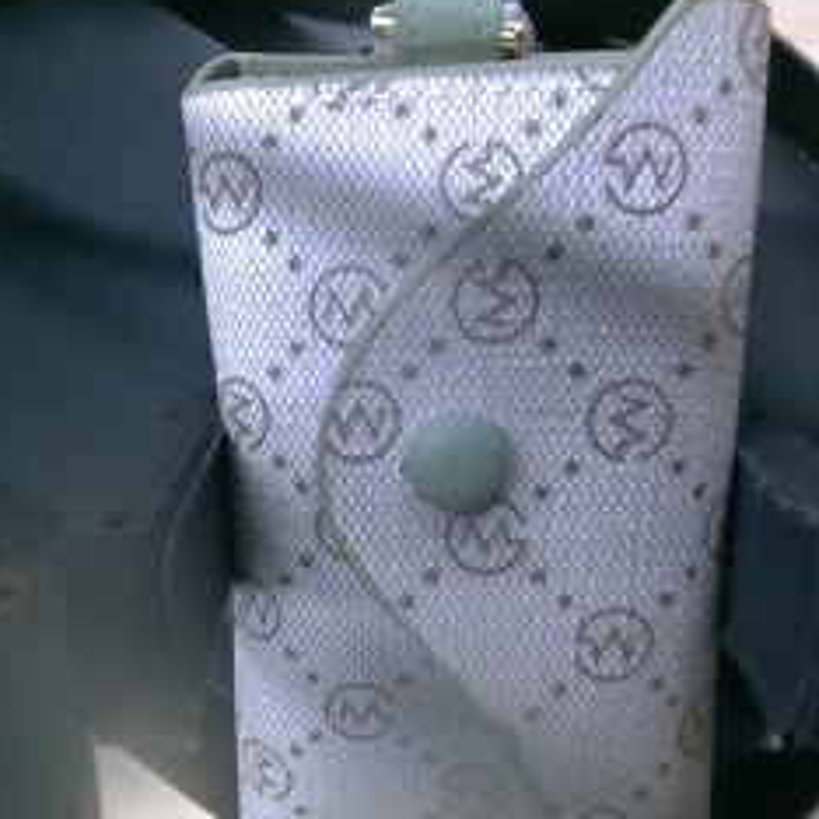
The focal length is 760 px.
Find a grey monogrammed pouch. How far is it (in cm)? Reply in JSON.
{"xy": [488, 414], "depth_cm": 7.6}
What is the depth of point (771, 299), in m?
0.121
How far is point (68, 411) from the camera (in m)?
0.191
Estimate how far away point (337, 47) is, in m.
0.157
